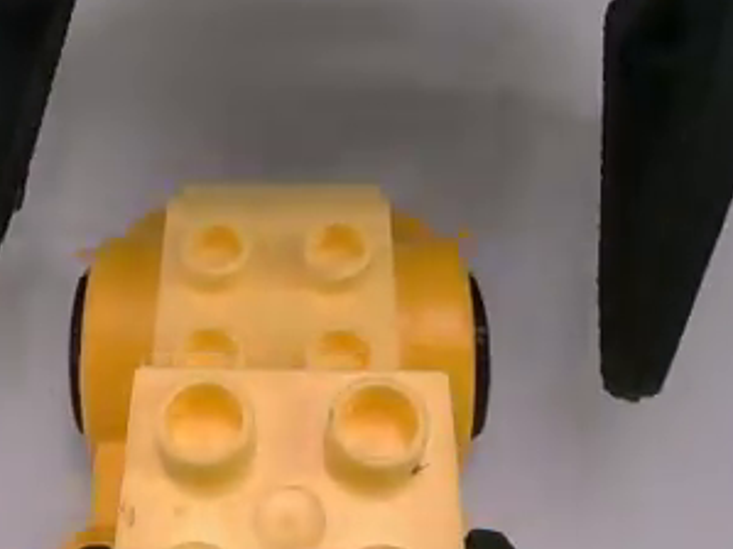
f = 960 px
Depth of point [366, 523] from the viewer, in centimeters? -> around 8.8 centimetres
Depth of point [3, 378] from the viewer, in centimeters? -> around 16.0 centimetres
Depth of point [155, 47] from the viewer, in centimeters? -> around 20.7 centimetres
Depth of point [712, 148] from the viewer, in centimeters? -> around 12.3 centimetres
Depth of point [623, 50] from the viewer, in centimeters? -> around 15.1 centimetres
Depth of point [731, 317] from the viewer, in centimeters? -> around 17.9 centimetres
